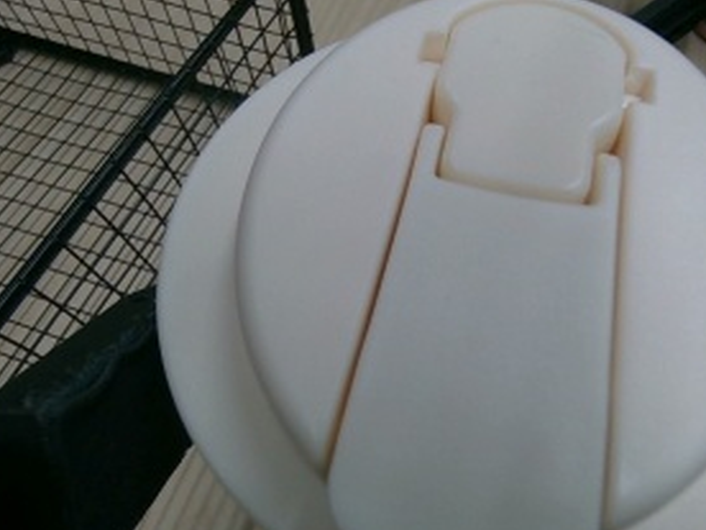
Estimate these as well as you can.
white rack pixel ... not in view
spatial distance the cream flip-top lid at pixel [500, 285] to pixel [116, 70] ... 33 cm
